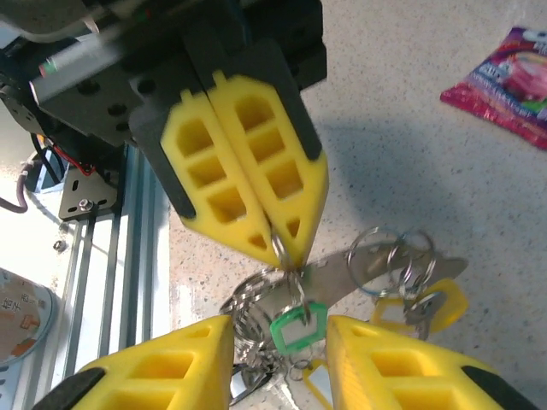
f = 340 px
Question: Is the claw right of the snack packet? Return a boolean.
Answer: false

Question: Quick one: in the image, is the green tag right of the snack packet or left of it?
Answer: left

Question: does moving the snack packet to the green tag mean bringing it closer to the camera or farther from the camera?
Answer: closer

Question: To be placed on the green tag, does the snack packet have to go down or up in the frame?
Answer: down

